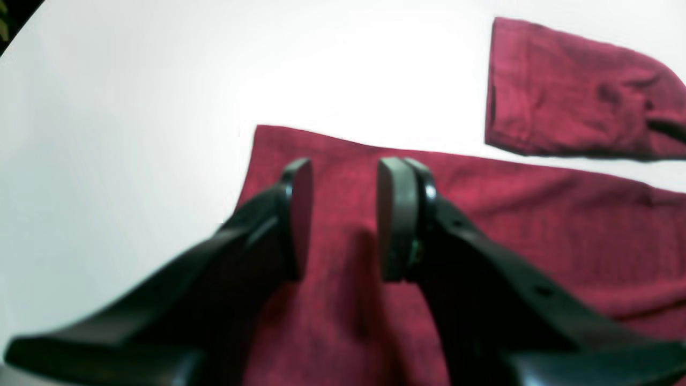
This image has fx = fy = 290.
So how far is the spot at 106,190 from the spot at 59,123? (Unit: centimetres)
Around 6.3 centimeters, point to point.
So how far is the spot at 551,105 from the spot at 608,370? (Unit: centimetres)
Around 18.9 centimeters, point to point.
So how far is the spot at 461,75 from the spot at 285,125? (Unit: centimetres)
Around 11.4 centimeters, point to point.
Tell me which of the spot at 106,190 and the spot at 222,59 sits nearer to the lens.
Pretty sure it's the spot at 106,190.
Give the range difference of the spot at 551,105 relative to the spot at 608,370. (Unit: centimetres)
My estimate is 14.3 centimeters.
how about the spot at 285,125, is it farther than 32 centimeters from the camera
Nope
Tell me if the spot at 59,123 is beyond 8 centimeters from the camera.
Yep
